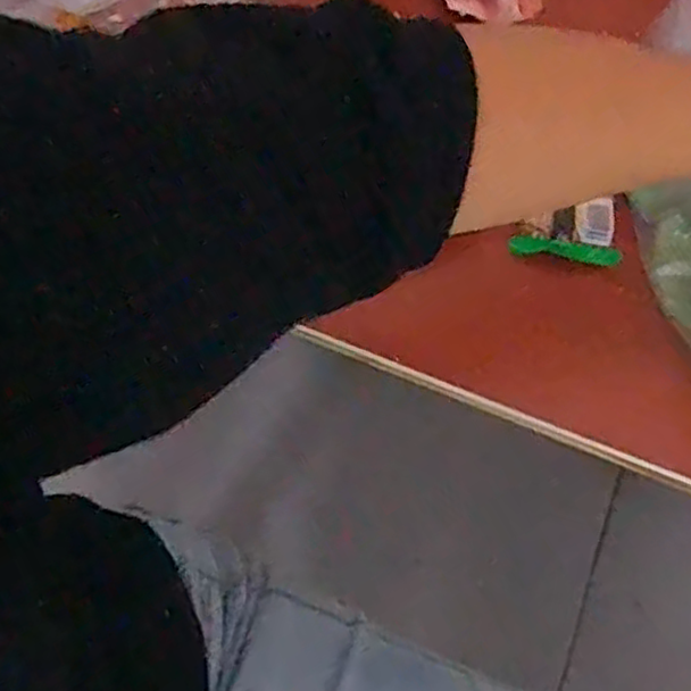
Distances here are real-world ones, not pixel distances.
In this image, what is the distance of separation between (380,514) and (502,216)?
63.0cm

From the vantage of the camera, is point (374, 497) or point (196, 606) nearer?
point (196, 606)

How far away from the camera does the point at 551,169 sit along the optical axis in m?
0.262

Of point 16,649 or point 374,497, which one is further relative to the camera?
point 374,497

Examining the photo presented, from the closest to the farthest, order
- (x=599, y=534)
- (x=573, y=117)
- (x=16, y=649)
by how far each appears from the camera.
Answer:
(x=573, y=117) < (x=16, y=649) < (x=599, y=534)

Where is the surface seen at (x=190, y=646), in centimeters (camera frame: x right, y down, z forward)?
(-7.6, 14.7, 40.5)

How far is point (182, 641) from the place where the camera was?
0.403 m

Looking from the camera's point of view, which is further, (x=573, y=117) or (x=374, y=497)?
(x=374, y=497)

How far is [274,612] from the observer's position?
43.2cm

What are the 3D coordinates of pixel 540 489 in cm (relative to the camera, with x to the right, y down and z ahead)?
(21.0, 15.0, 82.4)

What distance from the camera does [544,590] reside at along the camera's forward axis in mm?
800

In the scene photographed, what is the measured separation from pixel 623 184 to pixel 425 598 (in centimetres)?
63.6

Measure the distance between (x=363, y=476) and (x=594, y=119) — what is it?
658 mm

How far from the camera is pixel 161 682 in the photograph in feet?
1.272

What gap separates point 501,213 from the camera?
0.272 m

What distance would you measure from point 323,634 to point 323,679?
0.081ft

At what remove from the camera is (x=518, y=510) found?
0.828 m

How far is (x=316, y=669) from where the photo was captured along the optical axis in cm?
40.1

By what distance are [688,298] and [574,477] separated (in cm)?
48.5

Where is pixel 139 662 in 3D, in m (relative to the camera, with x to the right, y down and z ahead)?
(-0.096, 0.147, 0.388)

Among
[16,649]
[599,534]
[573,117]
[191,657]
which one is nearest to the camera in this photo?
[573,117]

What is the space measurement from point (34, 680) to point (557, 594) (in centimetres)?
56.7

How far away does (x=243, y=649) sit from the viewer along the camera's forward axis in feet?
1.354
